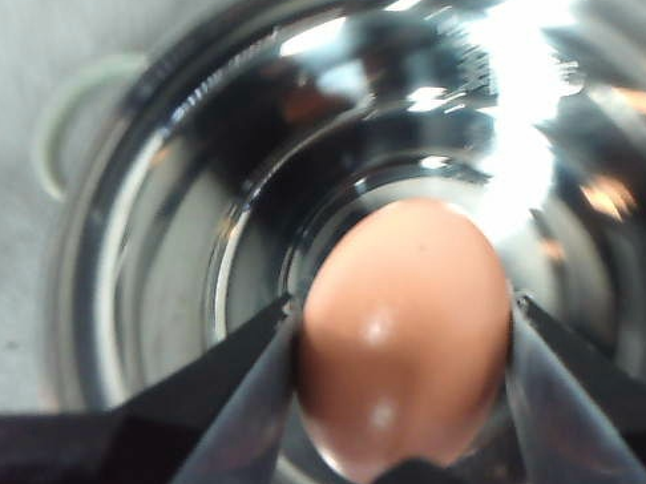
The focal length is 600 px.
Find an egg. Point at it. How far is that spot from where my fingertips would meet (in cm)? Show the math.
Where the fingertips would meet: pixel (408, 306), depth ~ 13.4 cm
Egg: pixel (406, 339), depth ~ 10.4 cm
Ahead = object depth - fingertip depth = 10.4 - 13.4 = -3.0 cm
Right of the fingertips ~ 0.0 cm
Down from the fingertips ~ 0.0 cm
Total distance = sqrt(ahead**2 + right**2 + down**2) = sqrt((-3.0)**2 + 0.0**2 + 0.0**2) = 3.0 cm
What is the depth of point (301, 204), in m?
0.295
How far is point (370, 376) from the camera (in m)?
0.103
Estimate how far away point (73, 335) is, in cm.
20.0
